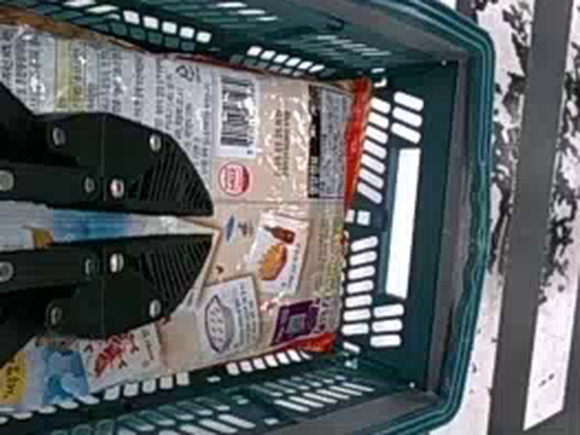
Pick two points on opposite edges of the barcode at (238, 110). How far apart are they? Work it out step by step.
Real size: about 3.2 cm
Edges: (238, 78), (238, 146)
Size in the image = 146 - 78 = 68 px
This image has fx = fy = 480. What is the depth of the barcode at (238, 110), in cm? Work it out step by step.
Depth = focal length * real size / size in the image = 480 * 3.2 / 68 = 22.6 cm
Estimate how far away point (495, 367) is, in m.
2.05
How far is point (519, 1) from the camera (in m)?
1.85
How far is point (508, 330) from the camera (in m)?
2.09
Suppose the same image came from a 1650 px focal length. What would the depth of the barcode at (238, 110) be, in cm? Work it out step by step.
Depth = focal length * real size / size in the image = 1650 * 3.2 / 68 = 77.6 cm
